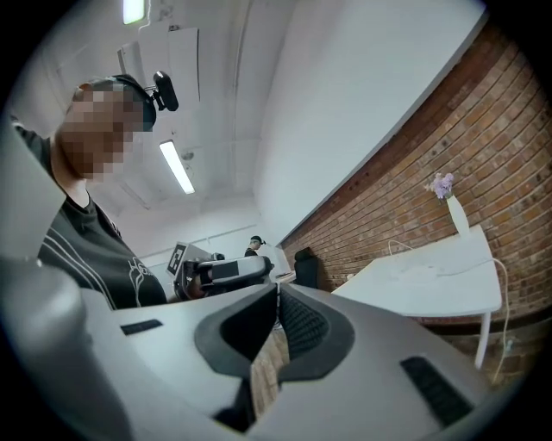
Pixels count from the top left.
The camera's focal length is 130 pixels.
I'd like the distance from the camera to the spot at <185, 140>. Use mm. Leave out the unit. 1691
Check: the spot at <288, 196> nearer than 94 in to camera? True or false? true
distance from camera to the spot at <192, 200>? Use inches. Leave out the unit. 123.2
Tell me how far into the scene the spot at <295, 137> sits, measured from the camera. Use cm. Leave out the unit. 128.8
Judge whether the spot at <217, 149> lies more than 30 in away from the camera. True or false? true
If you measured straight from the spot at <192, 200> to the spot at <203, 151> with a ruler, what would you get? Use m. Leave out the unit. 1.624
